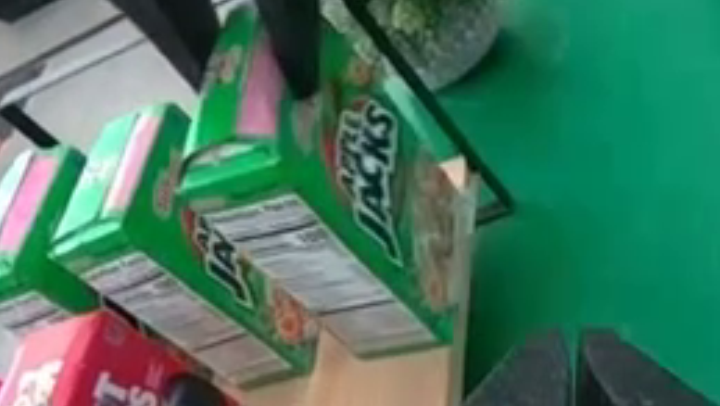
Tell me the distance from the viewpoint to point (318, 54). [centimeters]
30cm.
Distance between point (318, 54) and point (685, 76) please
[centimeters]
24cm.
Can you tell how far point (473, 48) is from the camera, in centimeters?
55cm.
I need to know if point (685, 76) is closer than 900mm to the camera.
Yes.
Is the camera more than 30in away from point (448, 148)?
No.
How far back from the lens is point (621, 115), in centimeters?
47cm.
